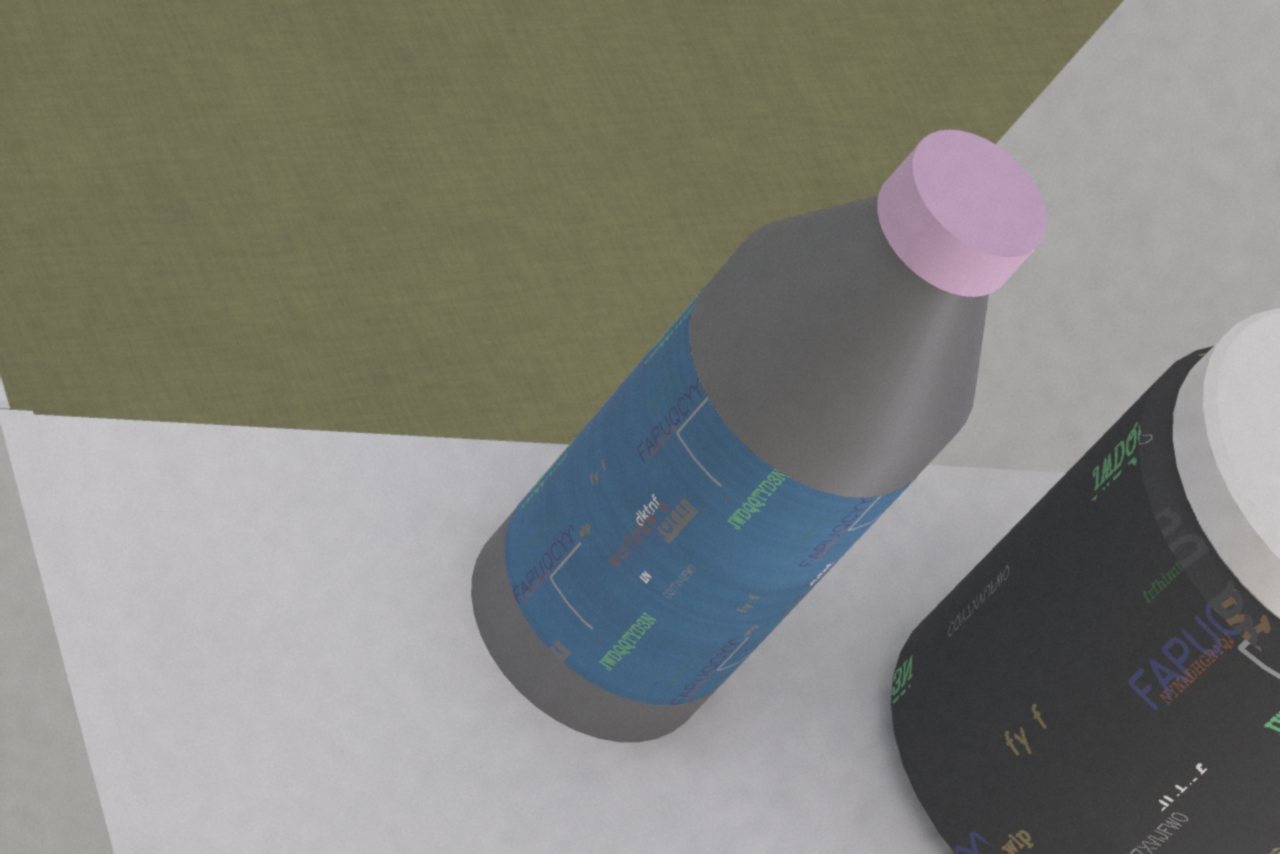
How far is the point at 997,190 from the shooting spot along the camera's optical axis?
102.8cm

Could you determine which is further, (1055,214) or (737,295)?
(1055,214)

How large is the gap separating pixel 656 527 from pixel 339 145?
1080 millimetres

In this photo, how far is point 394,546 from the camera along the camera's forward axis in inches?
43.88

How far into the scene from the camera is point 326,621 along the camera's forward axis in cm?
109.3

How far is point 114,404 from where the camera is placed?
199.3 centimetres

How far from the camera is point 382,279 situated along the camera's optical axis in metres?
2.101

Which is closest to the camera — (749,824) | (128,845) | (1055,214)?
(128,845)

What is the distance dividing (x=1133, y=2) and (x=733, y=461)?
46.8cm

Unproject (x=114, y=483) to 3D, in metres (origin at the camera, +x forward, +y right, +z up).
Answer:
(1.086, -0.106, -0.011)

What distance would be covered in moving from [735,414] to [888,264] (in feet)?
0.145

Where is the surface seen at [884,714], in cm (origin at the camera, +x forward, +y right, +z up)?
(115.8, 5.3, -6.2)

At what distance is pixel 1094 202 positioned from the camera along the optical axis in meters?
1.497

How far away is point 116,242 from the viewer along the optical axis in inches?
80.35

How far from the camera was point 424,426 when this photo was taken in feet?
6.779

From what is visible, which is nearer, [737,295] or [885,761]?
[737,295]

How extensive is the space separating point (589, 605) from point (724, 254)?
1.128 m

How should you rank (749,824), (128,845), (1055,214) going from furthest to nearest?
1. (1055,214)
2. (749,824)
3. (128,845)

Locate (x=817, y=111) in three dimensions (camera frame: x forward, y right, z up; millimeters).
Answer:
(2291, 76, 134)

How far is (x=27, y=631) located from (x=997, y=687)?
203mm

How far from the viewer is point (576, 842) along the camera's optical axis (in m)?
1.093

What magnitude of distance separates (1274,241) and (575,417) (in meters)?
0.704
